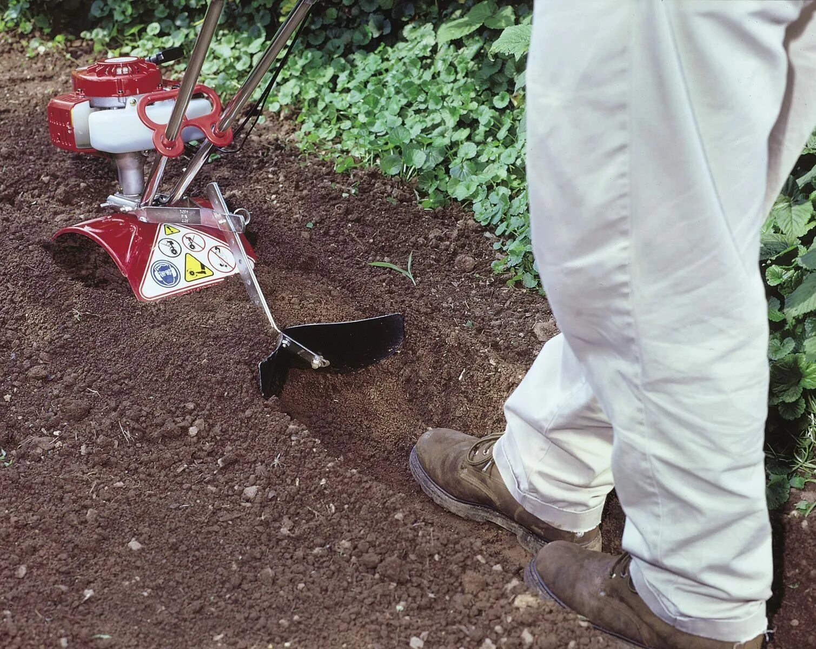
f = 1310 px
The red plastic grip seen at x=185, y=121 less wide than 0.75 feet? Return a boolean.

true

which is nearer, the trouser cuff seen at x=697, y=623 or the brown leather boot seen at x=481, y=487

the trouser cuff

Distance, the brown leather boot seen at x=481, y=487 to the red plastic grip seen at x=185, y=121? A rough figure will do. Say it as you would aloud.

three feet

What's the real length of the brown leather boot seen at x=481, y=487, longest dimension? A rough figure will do. Say it as you would aloud.

one foot

Estimate the distance between the camera and the red engine cover seen at x=117, y=78. A rough figure will do. Say it as you would aloud.

eight feet

